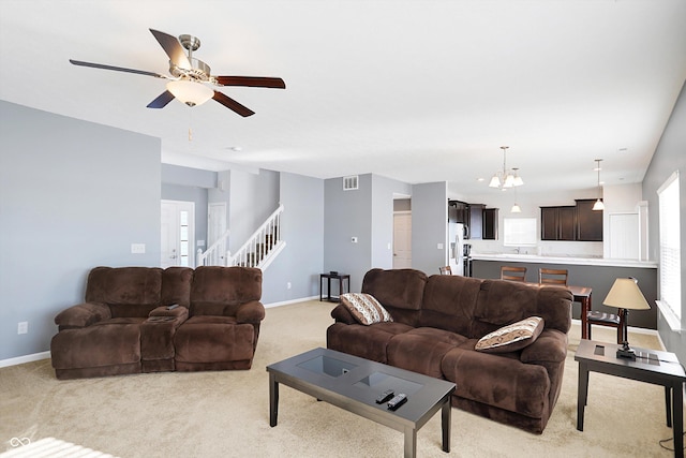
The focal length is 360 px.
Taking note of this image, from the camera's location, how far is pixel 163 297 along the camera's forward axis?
13.3 ft

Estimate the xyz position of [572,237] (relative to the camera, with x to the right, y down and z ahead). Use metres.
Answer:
(5.82, 0.22, 9.00)

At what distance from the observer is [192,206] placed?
24.6 ft

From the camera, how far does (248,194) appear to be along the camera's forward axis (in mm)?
7219

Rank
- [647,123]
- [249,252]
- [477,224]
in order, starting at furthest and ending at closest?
[477,224] > [249,252] > [647,123]

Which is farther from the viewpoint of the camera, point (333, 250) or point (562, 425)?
point (333, 250)

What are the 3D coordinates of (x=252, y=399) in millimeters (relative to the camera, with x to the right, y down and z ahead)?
(-747, 1405, 2930)

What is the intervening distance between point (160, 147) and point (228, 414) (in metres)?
3.68

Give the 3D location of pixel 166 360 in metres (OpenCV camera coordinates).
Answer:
(-1.72, 1.29, 3.47)

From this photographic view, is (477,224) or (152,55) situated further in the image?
(477,224)

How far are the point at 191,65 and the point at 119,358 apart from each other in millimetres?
2750

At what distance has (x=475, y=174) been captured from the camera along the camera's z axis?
7.13 m

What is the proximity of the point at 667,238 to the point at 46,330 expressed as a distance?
7006mm

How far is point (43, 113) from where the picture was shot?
152 inches

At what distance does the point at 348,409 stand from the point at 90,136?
4.28 meters

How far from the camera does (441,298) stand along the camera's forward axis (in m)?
3.61

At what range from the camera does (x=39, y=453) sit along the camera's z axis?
2186 mm

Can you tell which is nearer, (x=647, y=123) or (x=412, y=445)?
(x=412, y=445)

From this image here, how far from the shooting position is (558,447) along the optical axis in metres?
2.28

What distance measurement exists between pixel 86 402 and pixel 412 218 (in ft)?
22.6

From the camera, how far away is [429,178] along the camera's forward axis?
303 inches

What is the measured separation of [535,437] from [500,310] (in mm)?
1075

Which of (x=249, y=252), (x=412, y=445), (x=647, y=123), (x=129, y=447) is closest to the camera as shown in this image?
(x=412, y=445)
